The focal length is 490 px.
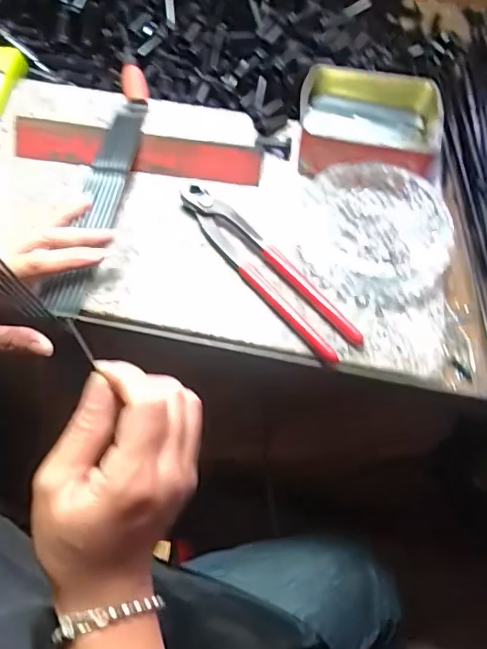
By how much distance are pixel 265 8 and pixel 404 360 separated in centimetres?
41.1

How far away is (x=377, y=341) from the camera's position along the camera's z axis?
0.373 meters

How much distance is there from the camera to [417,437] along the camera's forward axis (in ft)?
3.052

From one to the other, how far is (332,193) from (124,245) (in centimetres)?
18.4

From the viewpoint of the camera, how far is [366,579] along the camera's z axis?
517 millimetres

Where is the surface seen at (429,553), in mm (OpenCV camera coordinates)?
(394, 485, 1064)

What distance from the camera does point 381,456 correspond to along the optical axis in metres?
0.941

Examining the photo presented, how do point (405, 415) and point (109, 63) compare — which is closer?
point (109, 63)

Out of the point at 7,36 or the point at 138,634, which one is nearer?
the point at 138,634

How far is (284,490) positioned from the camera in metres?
0.939

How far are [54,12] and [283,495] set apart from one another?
83.3cm

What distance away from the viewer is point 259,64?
50.2cm

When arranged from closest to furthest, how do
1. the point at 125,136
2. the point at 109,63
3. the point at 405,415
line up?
the point at 125,136, the point at 109,63, the point at 405,415

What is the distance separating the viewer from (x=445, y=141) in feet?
1.500

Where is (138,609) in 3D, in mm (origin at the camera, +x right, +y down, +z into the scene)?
(-52, 140, 248)

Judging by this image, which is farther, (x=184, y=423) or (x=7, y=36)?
(x=7, y=36)

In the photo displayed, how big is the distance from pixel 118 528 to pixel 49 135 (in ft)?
1.235

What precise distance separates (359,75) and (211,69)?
155 millimetres

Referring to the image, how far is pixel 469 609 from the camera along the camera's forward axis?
1019mm

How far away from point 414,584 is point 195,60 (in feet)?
3.546

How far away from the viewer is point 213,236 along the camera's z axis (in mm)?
413

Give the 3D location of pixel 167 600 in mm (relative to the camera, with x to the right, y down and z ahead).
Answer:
(-63, 229, 416)

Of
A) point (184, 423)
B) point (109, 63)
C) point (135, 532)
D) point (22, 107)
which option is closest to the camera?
point (135, 532)
